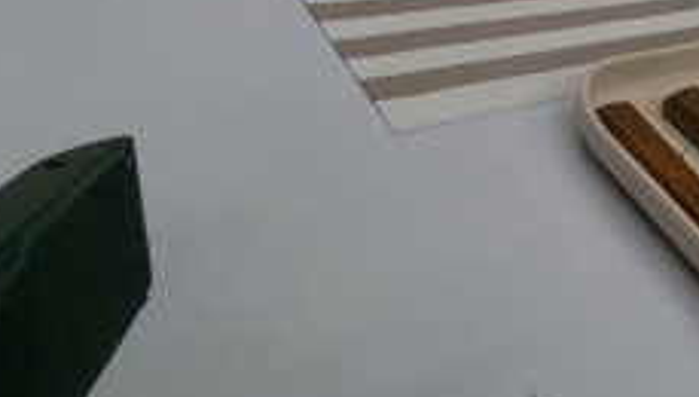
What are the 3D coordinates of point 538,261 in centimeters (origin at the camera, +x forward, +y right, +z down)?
(18.2, 5.3, 1.7)

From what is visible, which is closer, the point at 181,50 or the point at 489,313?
the point at 489,313

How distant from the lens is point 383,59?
0.762 feet

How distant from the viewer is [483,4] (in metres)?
0.27

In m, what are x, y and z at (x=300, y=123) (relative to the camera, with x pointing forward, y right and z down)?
(0.205, -0.015, -0.023)

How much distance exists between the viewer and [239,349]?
0.505 ft

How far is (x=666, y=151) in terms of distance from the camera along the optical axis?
20.0cm

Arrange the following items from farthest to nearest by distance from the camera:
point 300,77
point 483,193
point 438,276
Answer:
point 300,77, point 483,193, point 438,276

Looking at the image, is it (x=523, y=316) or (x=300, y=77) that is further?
(x=300, y=77)

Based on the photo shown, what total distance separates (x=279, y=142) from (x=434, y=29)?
0.293 feet

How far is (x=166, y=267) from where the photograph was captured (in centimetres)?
16.5

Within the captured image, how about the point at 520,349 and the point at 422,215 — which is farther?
the point at 422,215

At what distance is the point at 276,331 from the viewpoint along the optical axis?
0.16 meters

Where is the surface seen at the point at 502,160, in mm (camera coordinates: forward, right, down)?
(207, 49, -12)

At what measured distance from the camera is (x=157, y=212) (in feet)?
0.58

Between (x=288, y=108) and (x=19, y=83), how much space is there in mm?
78

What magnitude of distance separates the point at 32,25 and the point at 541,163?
169 mm

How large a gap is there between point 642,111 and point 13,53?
0.21m

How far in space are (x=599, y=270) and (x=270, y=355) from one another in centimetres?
9.4

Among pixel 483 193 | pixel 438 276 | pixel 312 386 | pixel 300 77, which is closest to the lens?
pixel 312 386

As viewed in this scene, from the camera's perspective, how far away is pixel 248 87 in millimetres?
213

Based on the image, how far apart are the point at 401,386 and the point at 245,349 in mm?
36

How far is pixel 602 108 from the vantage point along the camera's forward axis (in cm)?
20.9
